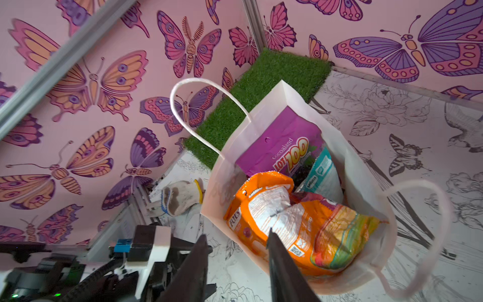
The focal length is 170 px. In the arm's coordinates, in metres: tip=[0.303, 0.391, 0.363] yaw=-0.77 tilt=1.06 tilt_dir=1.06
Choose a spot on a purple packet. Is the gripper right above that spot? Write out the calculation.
Purple packet: at (287, 148)
Going straight down, the gripper lands at: (303, 255)
Error right in the image: about 0.022 m (as if seen from straight overhead; perspective puts the point's pixel left of the landing spot)
Error up in the image: about 0.125 m
Image right, in the arm's axes = (cos(yaw), sin(yaw)) = (cos(-0.77), sin(-0.77)) = (0.718, -0.696)
Image up, in the arm's axes = (-sin(yaw), cos(yaw)) = (0.696, 0.718)
Move = error right * image right + error up * image up = 0.022 * (0.718, -0.696) + 0.125 * (0.696, 0.718) = (0.103, 0.074) m
Target = tip + move = (0.303, 0.391) + (0.103, 0.074) = (0.406, 0.465) m
Distance to move = sqrt(0.103^2 + 0.074^2) = 0.127 m
Lined up (within 0.02 m)? 0.127 >= 0.02, so no
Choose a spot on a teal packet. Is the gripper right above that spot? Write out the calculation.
Teal packet: at (321, 183)
Going straight down, the gripper lands at: (303, 255)
Error right in the image: about 0.056 m
Error up in the image: about 0.080 m
Image right, in the arm's axes = (cos(yaw), sin(yaw)) = (cos(-0.77), sin(-0.77)) = (0.718, -0.696)
Image up, in the arm's axes = (-sin(yaw), cos(yaw)) = (0.696, 0.718)
Move = error right * image right + error up * image up = 0.056 * (0.718, -0.696) + 0.080 * (0.696, 0.718) = (0.096, 0.018) m
Target = tip + move = (0.303, 0.391) + (0.096, 0.018) = (0.399, 0.409) m
Distance to move = sqrt(0.096^2 + 0.018^2) = 0.098 m
Lined up (within 0.02 m)? 0.098 >= 0.02, so no
